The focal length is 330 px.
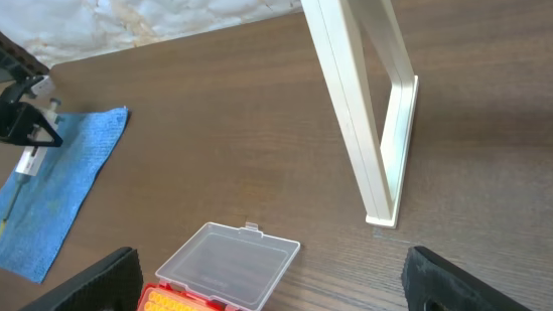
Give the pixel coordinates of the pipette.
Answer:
[26, 161]

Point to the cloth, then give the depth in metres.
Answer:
[62, 182], 0.581 metres

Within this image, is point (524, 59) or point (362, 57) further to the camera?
point (524, 59)

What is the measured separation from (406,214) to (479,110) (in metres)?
0.125

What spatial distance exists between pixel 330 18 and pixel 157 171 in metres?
0.388

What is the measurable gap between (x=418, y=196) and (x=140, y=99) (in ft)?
1.683

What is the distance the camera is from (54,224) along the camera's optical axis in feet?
1.730

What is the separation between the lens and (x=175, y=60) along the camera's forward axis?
622 mm

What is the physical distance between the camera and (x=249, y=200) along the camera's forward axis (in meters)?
0.385

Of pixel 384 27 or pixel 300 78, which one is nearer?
pixel 384 27

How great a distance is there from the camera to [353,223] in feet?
1.042

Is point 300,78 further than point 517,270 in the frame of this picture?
Yes

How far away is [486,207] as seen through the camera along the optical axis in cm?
27.5

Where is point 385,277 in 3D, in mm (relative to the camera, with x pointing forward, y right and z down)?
(283, 92, 104)

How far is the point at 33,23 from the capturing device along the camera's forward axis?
2.532 ft

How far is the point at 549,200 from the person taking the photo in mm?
258

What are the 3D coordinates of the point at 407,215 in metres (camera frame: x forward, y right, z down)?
(0.300, 0.118, 0.054)

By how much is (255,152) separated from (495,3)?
0.323 meters

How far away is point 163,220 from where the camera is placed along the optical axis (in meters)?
0.430
